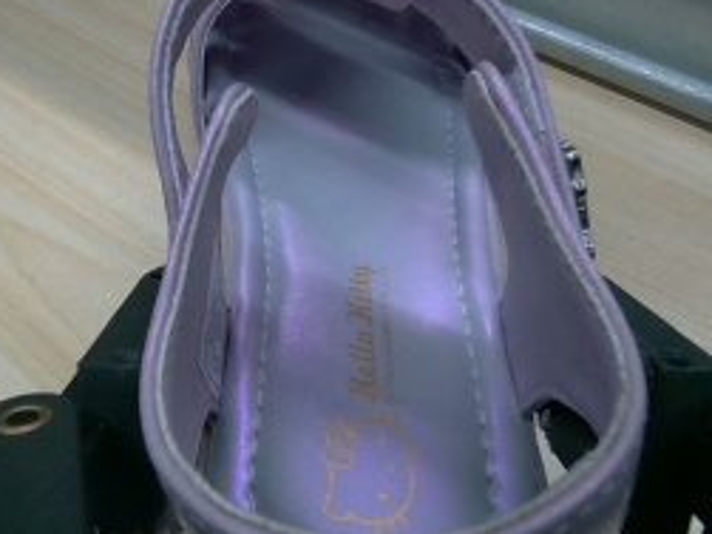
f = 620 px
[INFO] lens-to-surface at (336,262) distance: 5 inches
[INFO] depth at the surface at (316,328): 4 inches
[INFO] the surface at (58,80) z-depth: 7 inches
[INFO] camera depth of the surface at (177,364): 3 inches
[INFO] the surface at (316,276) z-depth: 5 inches
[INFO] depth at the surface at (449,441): 4 inches
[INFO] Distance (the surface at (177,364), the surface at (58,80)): 6 inches
